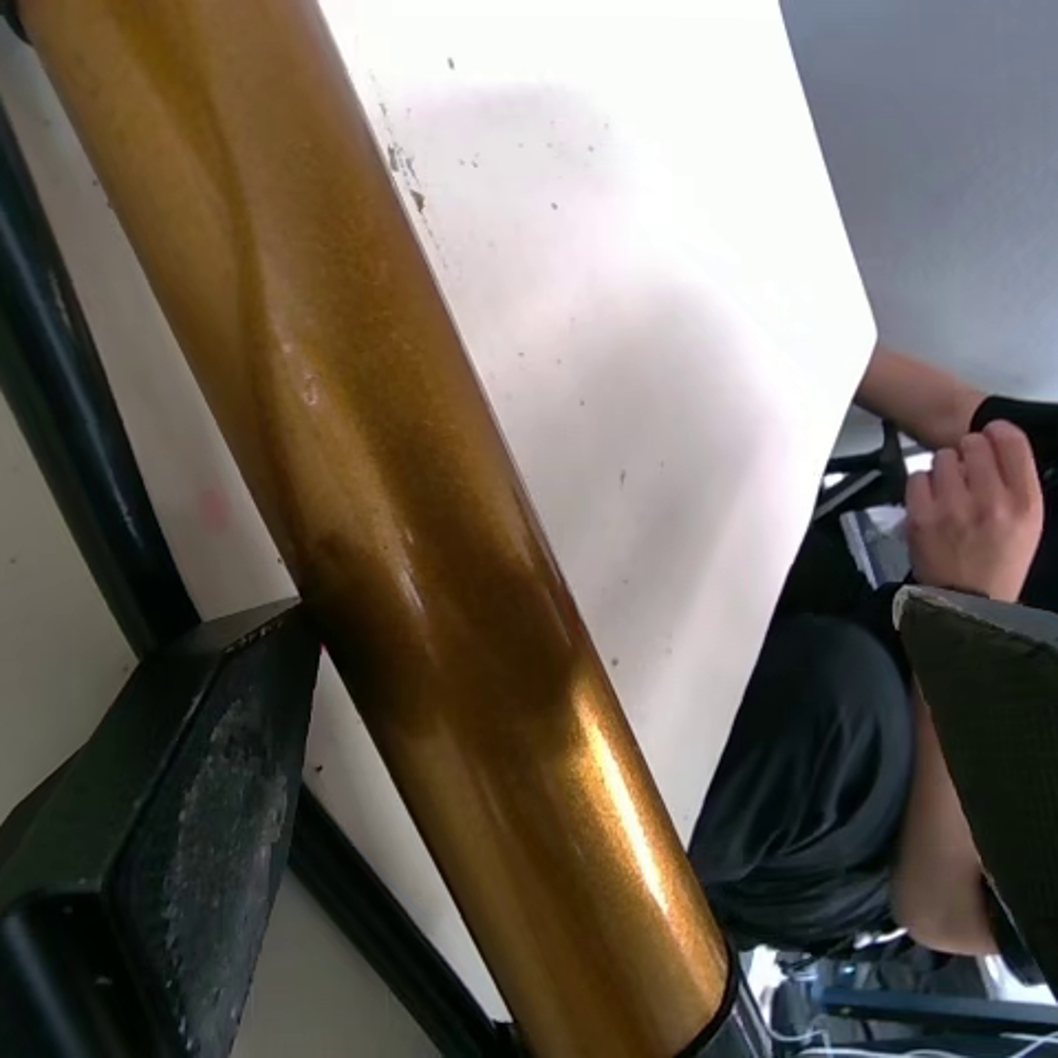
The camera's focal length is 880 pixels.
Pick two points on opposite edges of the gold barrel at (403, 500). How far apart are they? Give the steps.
Real size ≈ 2.5 cm
Edge pixels: (288, 557), (506, 451)
Size in the image = √((506 − 288)² + (557 − 451)²) = 242 px
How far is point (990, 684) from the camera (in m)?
0.084
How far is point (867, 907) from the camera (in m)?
0.719
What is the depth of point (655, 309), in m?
0.253
